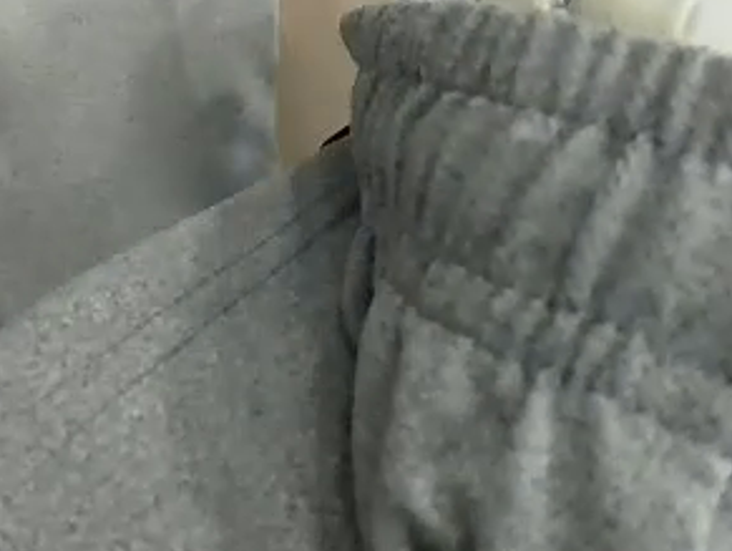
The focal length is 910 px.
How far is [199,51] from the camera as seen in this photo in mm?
311

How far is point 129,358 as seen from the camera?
0.106 meters

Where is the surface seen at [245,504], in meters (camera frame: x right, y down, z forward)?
(-0.014, 0.026, 0.100)

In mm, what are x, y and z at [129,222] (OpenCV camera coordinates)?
(-68, -15, 256)

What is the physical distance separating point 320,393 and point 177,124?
19.8 centimetres

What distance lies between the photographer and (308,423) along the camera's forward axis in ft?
0.350

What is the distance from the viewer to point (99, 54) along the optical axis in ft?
0.806

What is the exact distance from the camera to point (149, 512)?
9.7cm

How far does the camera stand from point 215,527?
97mm

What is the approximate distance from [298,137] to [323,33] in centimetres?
8.7

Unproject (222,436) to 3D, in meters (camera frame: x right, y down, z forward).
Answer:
(-0.017, 0.019, 0.103)

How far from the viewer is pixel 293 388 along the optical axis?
109mm

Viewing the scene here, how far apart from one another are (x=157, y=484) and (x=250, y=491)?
0.011 meters

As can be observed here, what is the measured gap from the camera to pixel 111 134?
25.1cm

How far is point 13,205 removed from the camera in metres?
0.204
